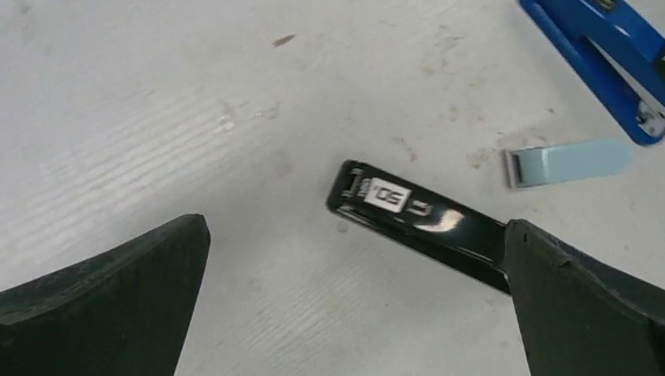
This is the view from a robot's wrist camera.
1. Let me know the depth of the spot at (160, 145).
A) 12 cm B) 3 cm C) 26 cm D) 6 cm
C
2. I'd like the distance from the camera to the spot at (255, 18).
A) 28 cm B) 74 cm C) 46 cm
A
3. Distance between the spot at (49, 179) and the spot at (226, 96) please
A) 14 cm B) 9 cm C) 6 cm
B
4. Estimate the camera's range to the spot at (452, 11).
A) 44 cm B) 31 cm
B
5. In three-dimensional space, how far apart are the spot at (452, 11) and the spot at (160, 145)?
A) 6 cm B) 11 cm C) 35 cm D) 19 cm
D
6. Compute the depth of the spot at (49, 179) in camera coordinates.
A) 25 cm B) 94 cm C) 48 cm D) 13 cm
A
7. Camera-to-spot at (249, 97) range?
A) 28 cm B) 19 cm C) 9 cm D) 13 cm
A
8. Find the distance between the spot at (472, 331) and the camera.
A) 7 cm B) 15 cm C) 31 cm D) 66 cm
C
